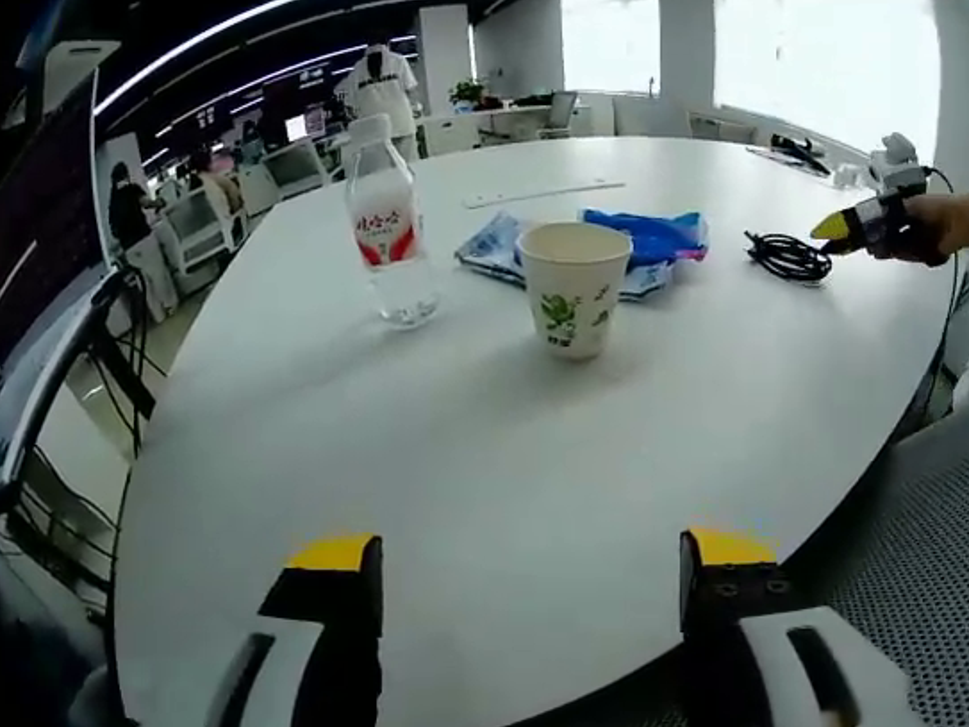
- Teleop here, how wide is the paper cup at pixel column 577, row 299 so I can set the jaws (cm)? Round it.
- 6 cm
- The paper cup at pixel column 577, row 299 length (cm)? Round it.
- 10 cm
